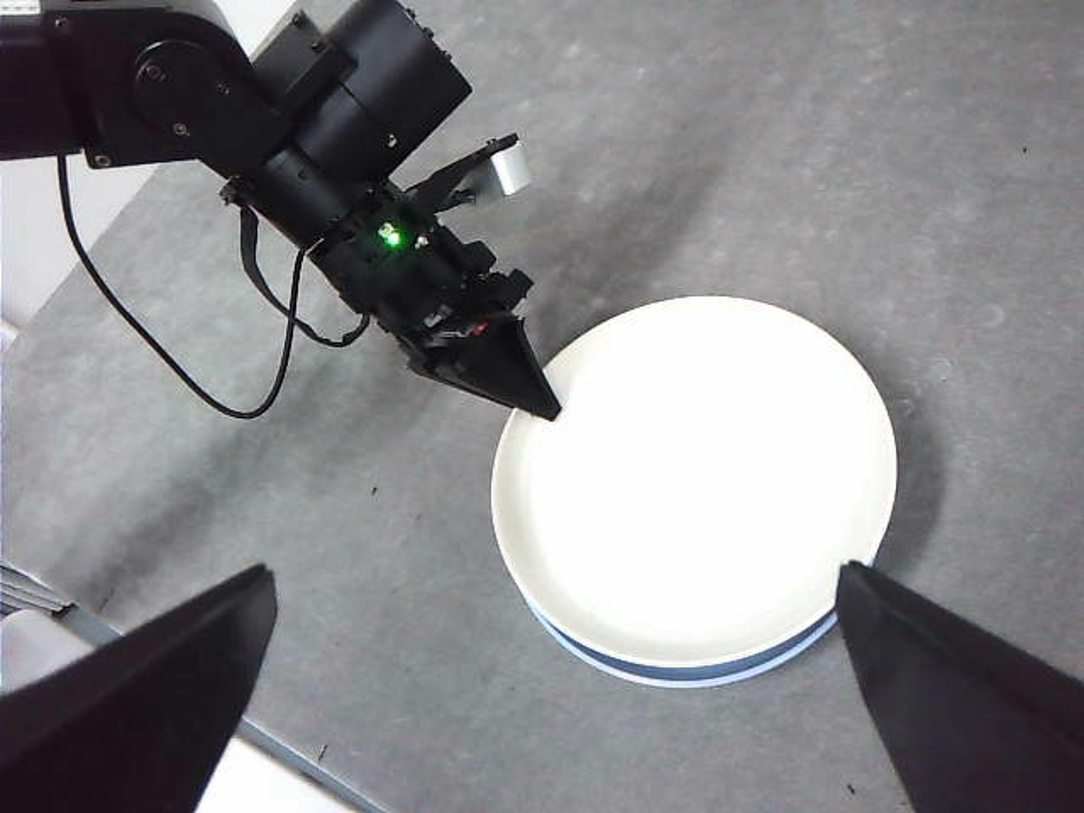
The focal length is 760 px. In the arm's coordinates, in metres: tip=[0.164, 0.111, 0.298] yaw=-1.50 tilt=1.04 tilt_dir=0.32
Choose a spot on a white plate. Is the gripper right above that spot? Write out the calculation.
White plate: pixel (695, 475)
Spot straight below the gripper: below the image
Gap right in the image ~ -0.021 m
Gap up in the image ~ 0.159 m
Image right, in the arm's axes = (cos(yaw), sin(yaw)) = (cos(-1.50), sin(-1.50)) = (0.071, -0.997)
Image up, in the arm's axes = (-sin(yaw), cos(yaw)) = (0.997, 0.071)
Move = gap right * image right + gap up * image up = -0.021 * (0.071, -0.997) + 0.159 * (0.997, 0.071) = (0.157, 0.032) m
Goal = tip + move = (0.164, 0.111) + (0.157, 0.032) = (0.321, 0.143) m
Length of the move = sqrt(0.157**2 + 0.032**2) = 0.160 m
Lined up (within 0.02 m)? 0.160 >= 0.02, so no
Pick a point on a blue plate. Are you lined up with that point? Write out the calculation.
Blue plate: pixel (681, 674)
Spot straight below the gripper: below the image
Gap right in the image ~ -0.039 m
Gap up in the image ~ 0.057 m
Image right, in the arm's axes = (cos(yaw), sin(yaw)) = (cos(-1.50), sin(-1.50)) = (0.071, -0.997)
Image up, in the arm's axes = (-sin(yaw), cos(yaw)) = (0.997, 0.071)
Move = gap right * image right + gap up * image up = -0.039 * (0.071, -0.997) + 0.057 * (0.997, 0.071) = (0.054, 0.043) m
Goal = tip + move = (0.164, 0.111) + (0.054, 0.043) = (0.218, 0.154) m
Length of the move = sqrt(0.054**2 + 0.043**2) = 0.069 m
Lined up (within 0.02 m)? 0.069 >= 0.02, so no
